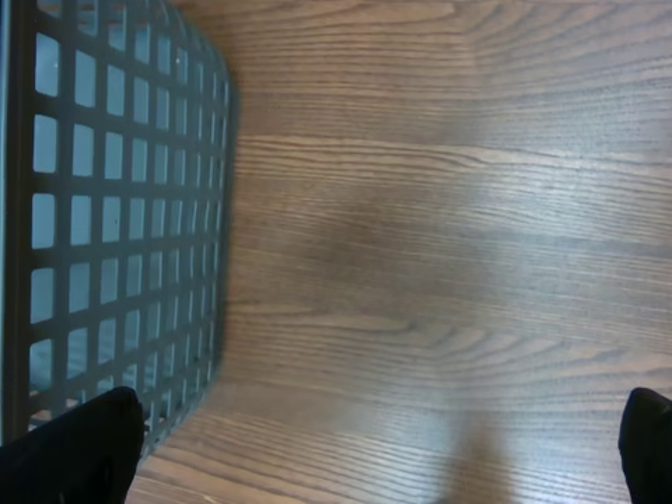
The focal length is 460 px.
Depth reading at the spot at column 478, row 72 in cm?
~38.8 centimeters
I want to know how far the spot at column 387, row 441 is from the camera. (Unit: cm)
~43.8 centimeters
Is the spot at column 32, row 478 nearer to the point the photo was taken from than the spot at column 20, row 146?
yes
Camera distance of the spot at column 508, row 454 in cm?
~40.3 centimeters
